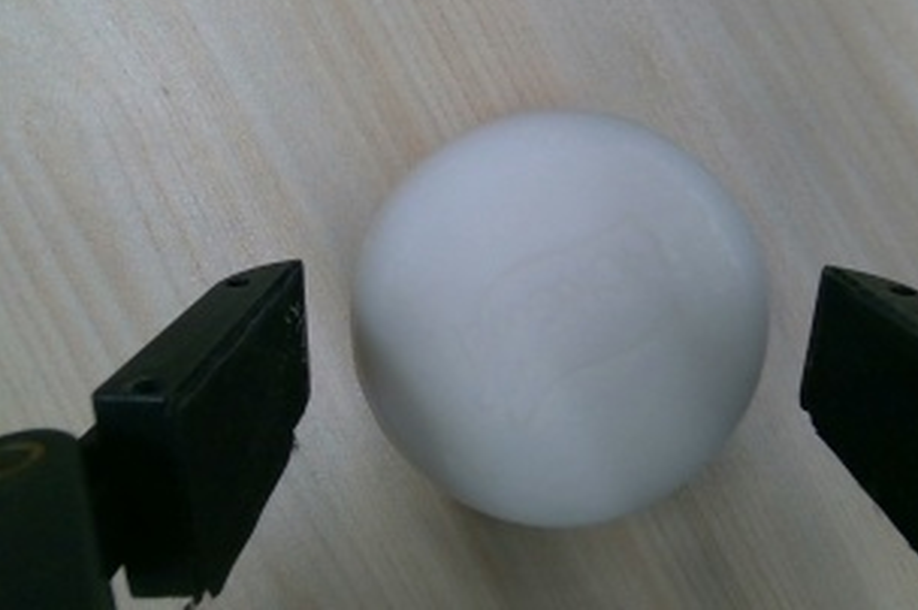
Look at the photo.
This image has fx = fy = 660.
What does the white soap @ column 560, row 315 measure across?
around 6.3 cm
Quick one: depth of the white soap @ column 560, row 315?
around 9.7 cm
